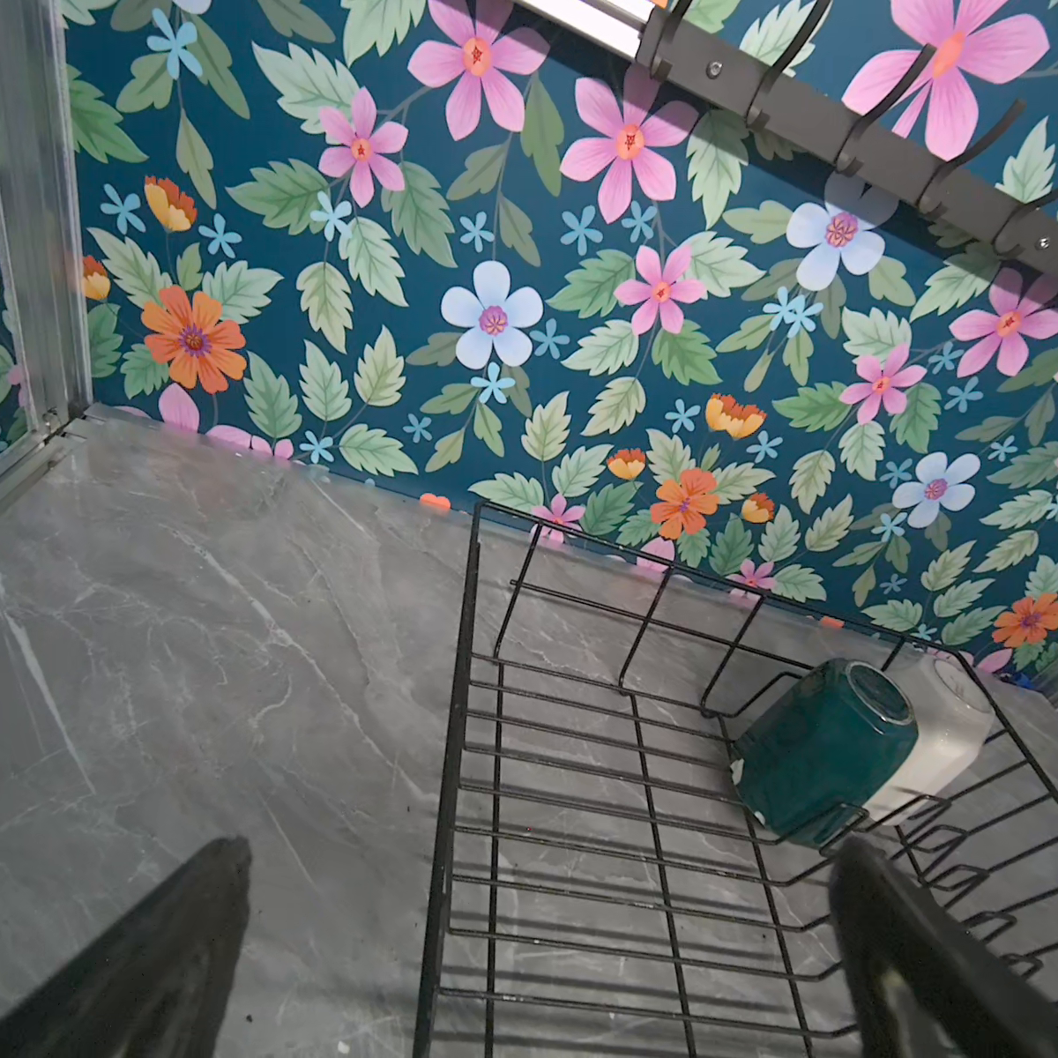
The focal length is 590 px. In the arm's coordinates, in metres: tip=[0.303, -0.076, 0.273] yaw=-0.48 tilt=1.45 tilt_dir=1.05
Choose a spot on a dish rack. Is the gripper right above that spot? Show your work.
Dish rack: at (625, 916)
Where the gripper would land: below the image
Error right in the image ~ 0.155 m
Error up in the image ~ 0.129 m
Image right, in the arm's axes = (cos(yaw), sin(yaw)) = (cos(-0.48), sin(-0.48)) = (0.887, -0.462)
Image up, in the arm's axes = (-sin(yaw), cos(yaw)) = (0.462, 0.887)
Move = error right * image right + error up * image up = 0.155 * (0.887, -0.462) + 0.129 * (0.462, 0.887) = (0.197, 0.043) m
New position = tip + move = (0.303, -0.076) + (0.197, 0.043) = (0.500, -0.033) m
Length of the move = sqrt(0.197**2 + 0.043**2) = 0.202 m
Lined up (within 0.02 m)? 0.202 >= 0.02, so no
